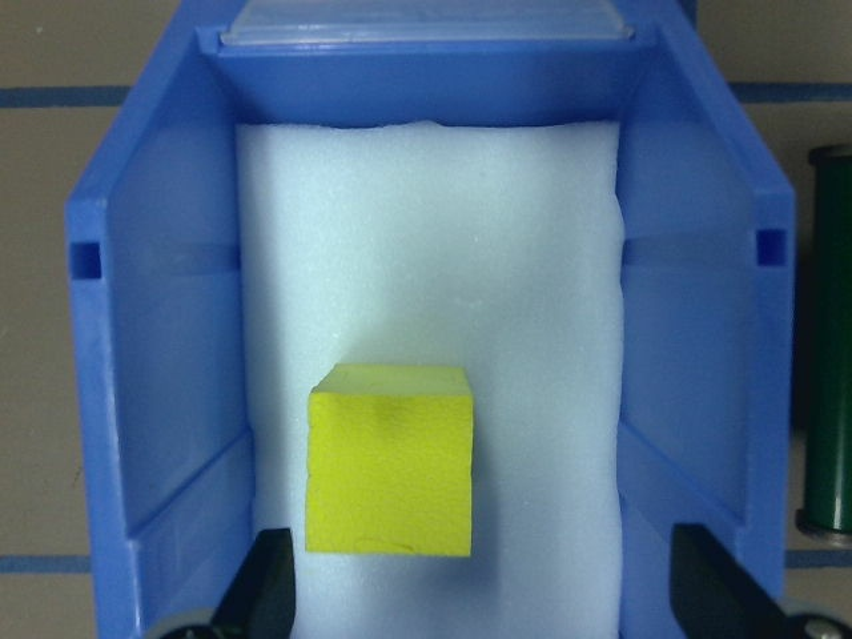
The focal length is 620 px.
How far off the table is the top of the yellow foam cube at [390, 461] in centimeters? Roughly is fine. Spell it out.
Ten centimetres
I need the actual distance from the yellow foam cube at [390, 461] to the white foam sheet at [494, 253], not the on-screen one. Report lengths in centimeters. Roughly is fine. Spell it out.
Eleven centimetres
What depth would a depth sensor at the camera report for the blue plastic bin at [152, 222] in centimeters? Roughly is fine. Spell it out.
Twenty centimetres
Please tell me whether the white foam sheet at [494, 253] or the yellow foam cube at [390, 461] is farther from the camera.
The white foam sheet
